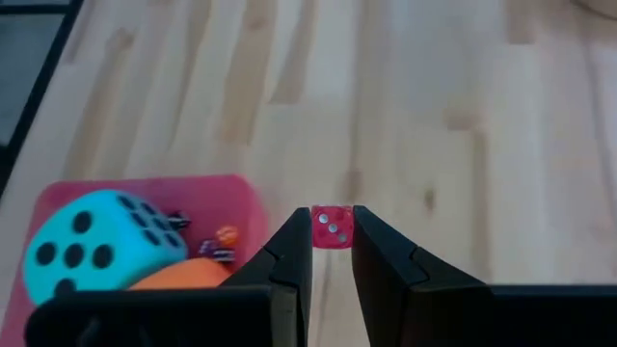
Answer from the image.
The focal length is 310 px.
### i need the depth for the tiny pink die at (332, 229)
Use inches. Round it.
Somewhere near 4 in.

### If you stretched a string from the tiny pink die at (332, 229) straight to the surface at (275, 131), how long would it be in inches? Round it.
approx 9 in

### Roughly how much farther back than the surface at (275, 131) is the surface at (100, 37) in inches? Round it.
3 in behind.

